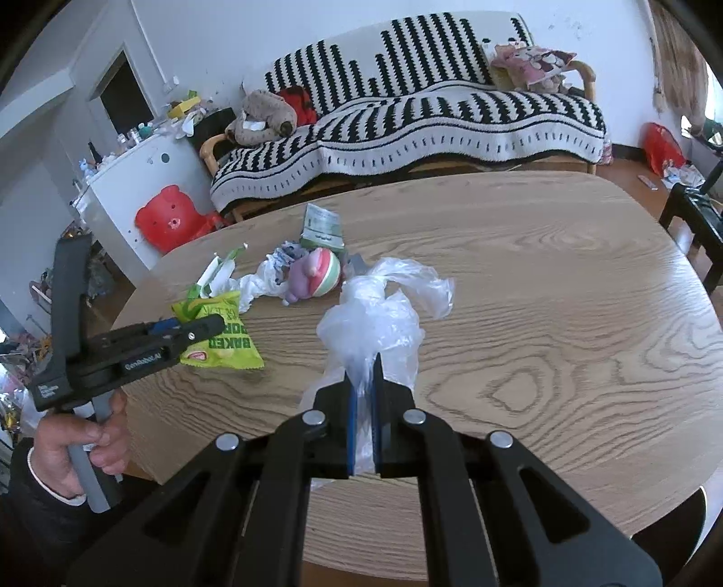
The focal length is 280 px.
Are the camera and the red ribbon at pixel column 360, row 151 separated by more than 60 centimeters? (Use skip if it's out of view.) skip
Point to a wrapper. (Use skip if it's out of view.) column 226, row 343
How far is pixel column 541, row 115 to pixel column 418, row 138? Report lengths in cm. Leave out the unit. 44.1
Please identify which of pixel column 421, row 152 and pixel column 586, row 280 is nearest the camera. pixel column 586, row 280
